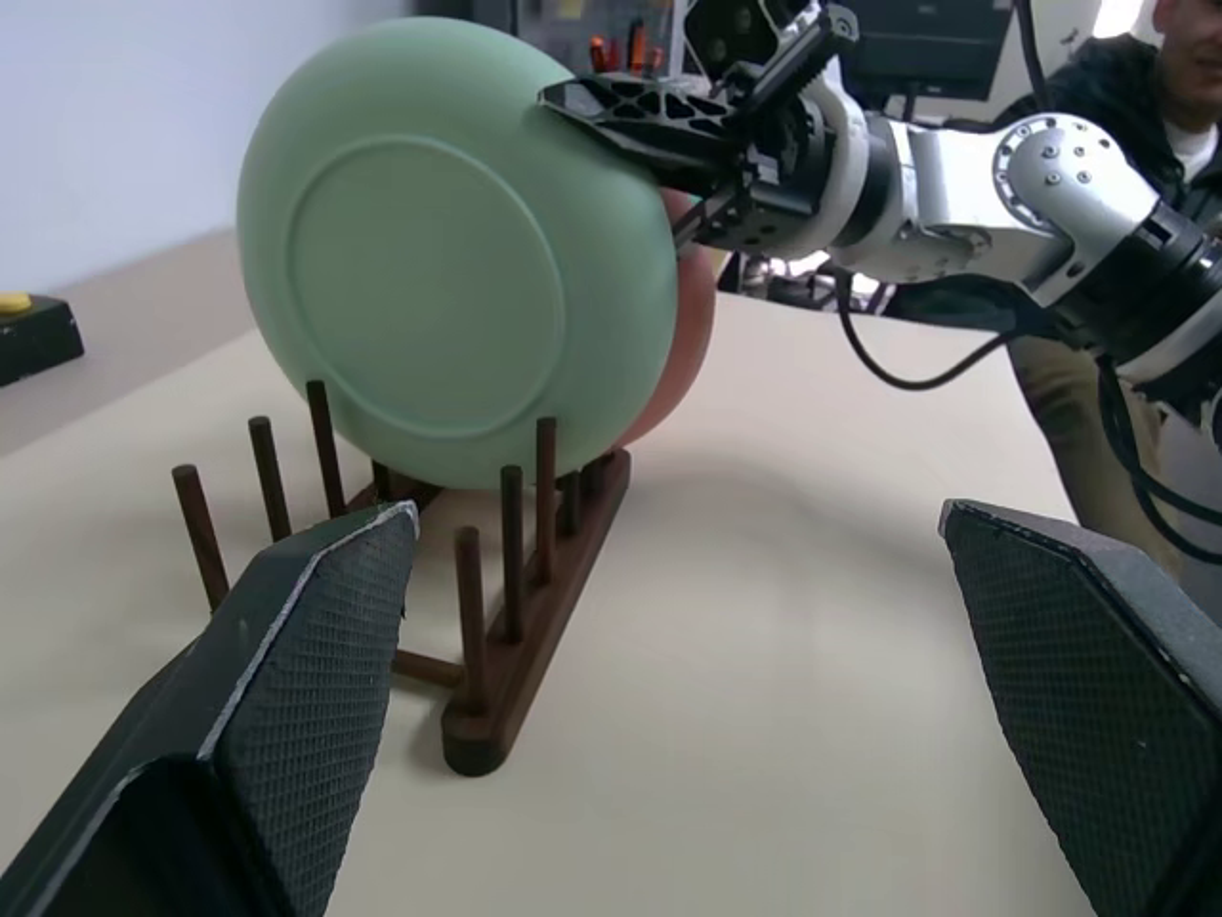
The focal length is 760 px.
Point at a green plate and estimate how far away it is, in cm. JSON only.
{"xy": [455, 262], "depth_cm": 28.3}
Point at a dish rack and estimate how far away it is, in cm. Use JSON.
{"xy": [493, 682], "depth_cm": 27.5}
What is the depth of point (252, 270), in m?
0.312
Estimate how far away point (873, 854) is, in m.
0.240
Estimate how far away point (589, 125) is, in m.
0.259
